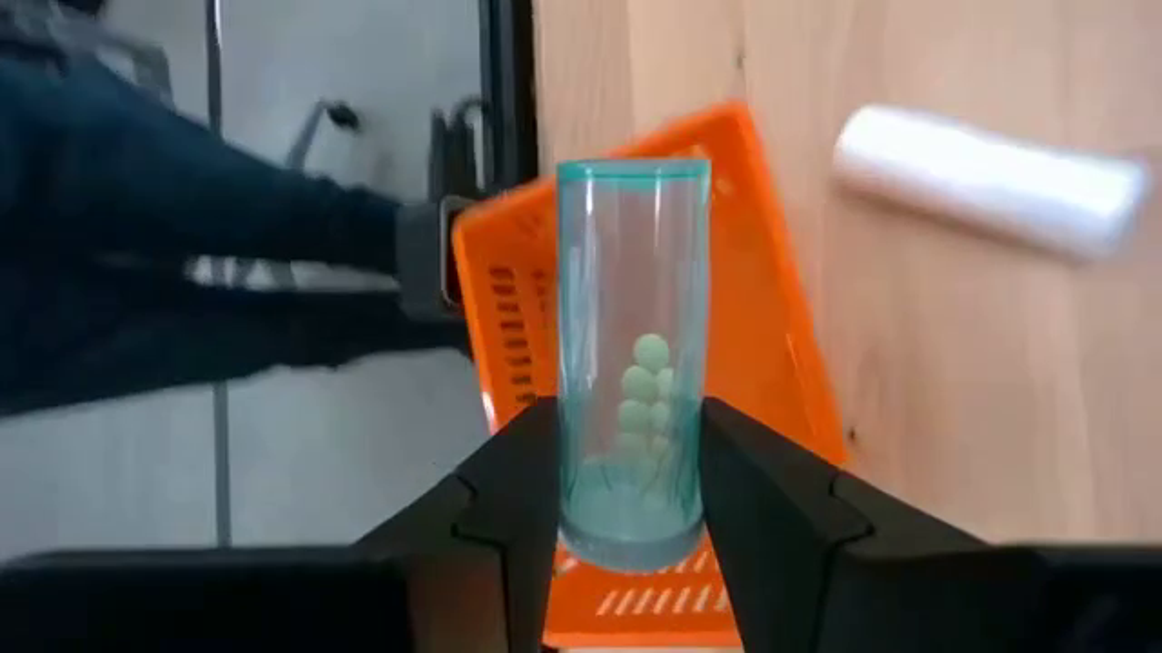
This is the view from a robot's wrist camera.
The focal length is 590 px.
If you subtract the horizontal image position of the teal vial from that of the white cylinder at x=992, y=176, measured from the left edge, is the result positive?
Answer: Yes
Moving straight at a fixed speed, which of the white cylinder at x=992, y=176 or the teal vial would take the camera fewer seconds to touch?
Answer: The teal vial
If the teal vial were put where the white cylinder at x=992, y=176 is and the white cylinder at x=992, y=176 where the teal vial is, would the white cylinder at x=992, y=176 be moving away from the camera?
Answer: No
Filling the blank in 'the white cylinder at x=992, y=176 is to the ___ of the teal vial', which word makes it true, left or right?
Answer: Right
